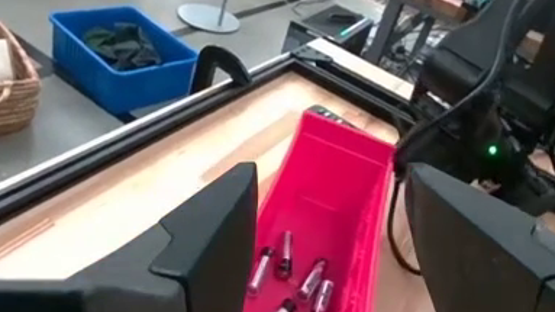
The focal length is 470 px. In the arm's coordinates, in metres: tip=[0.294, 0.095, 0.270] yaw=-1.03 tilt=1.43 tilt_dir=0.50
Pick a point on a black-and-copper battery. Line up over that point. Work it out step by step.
Black-and-copper battery: at (310, 283)
Spot straight below the gripper: below the picture
Offset right in the picture ≈ 0.077 m
Offset up in the picture ≈ 0.209 m
Picture right, in the arm's axes = (cos(yaw), sin(yaw)) = (cos(-1.03), sin(-1.03)) = (0.515, -0.857)
Picture up, in the arm's axes = (-sin(yaw), cos(yaw)) = (0.857, 0.515)
Move = offset right × picture right + offset up × picture up = 0.077 × (0.515, -0.857) + 0.209 × (0.857, 0.515) = (0.219, 0.042) m
New position = tip + move = (0.294, 0.095) + (0.219, 0.042) = (0.513, 0.137) m
Length of the move = √(0.219² + 0.042²) = 0.223 m
Lined up to begin with (within 0.02 m)? 0.223 ≥ 0.02, so no
